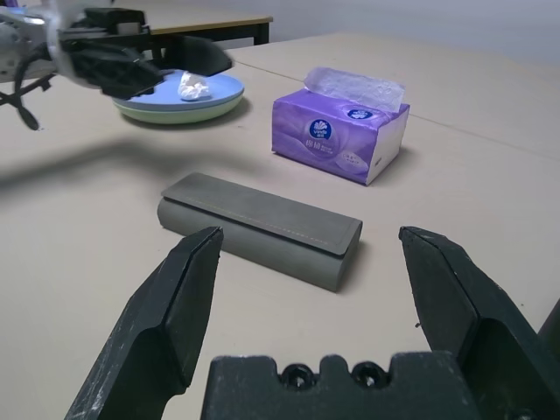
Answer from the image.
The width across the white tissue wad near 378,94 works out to 0.027 m.
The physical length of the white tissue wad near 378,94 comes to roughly 0.106 m.
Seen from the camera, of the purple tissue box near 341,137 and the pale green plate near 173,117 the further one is the pale green plate.
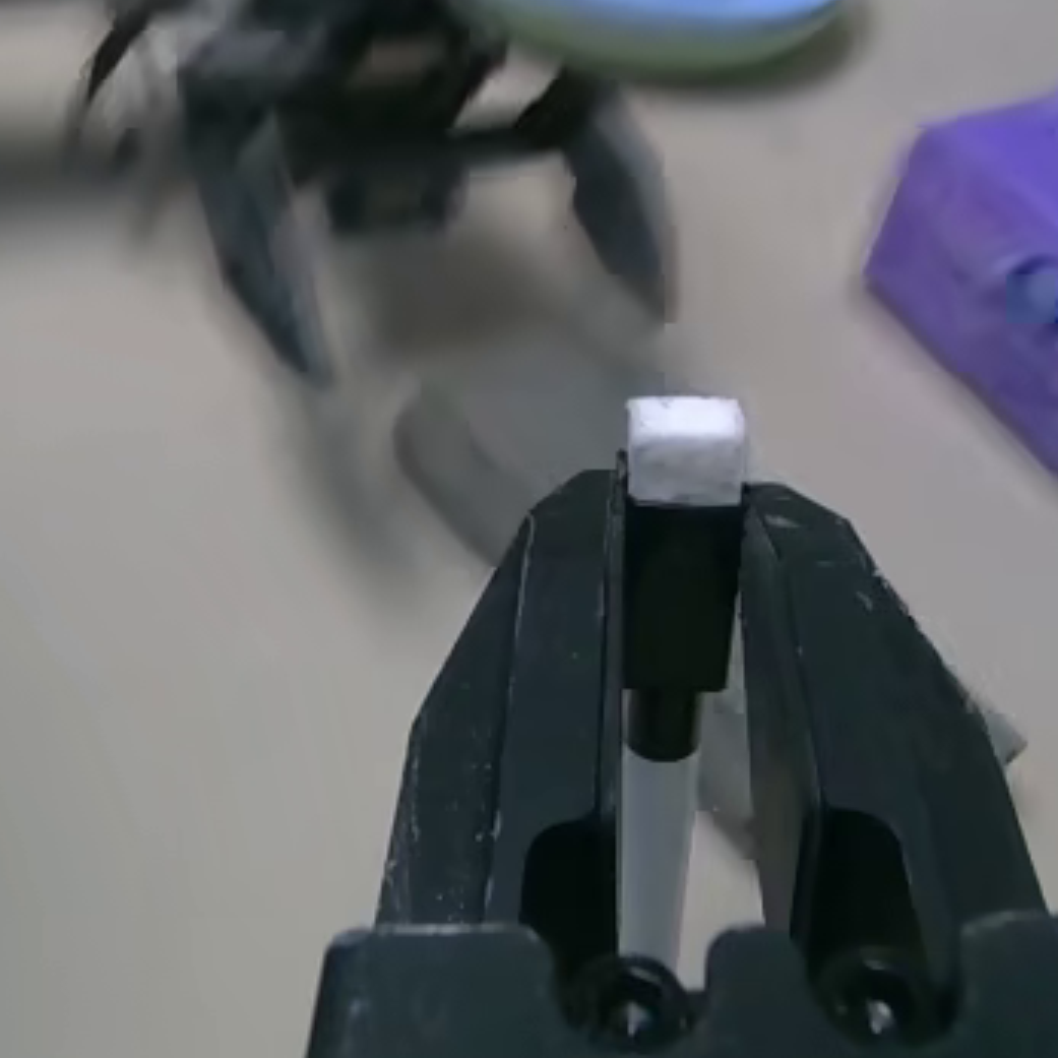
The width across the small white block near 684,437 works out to 0.011 m.
